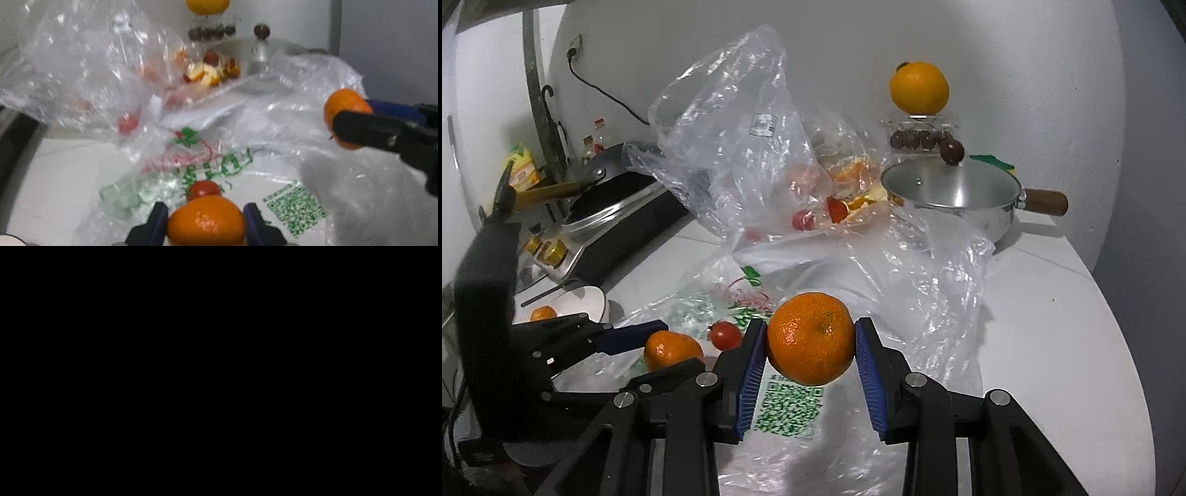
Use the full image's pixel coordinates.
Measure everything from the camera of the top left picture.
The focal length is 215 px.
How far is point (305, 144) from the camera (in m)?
0.209
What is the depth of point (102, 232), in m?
0.156
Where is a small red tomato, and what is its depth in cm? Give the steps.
Position in the image: (204, 189)
Endpoints: (188, 191), (219, 186)
Size in the image = sqrt((219 - 188)^2 + (191 - 186)^2) = 31 px
Physical size ≈ 2.6 cm
Distance = focal length * physical size / size in the image = 215 * 2.6 / 31 = 18.0 cm
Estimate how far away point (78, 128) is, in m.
0.278
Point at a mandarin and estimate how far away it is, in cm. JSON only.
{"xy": [205, 234], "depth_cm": 10.2}
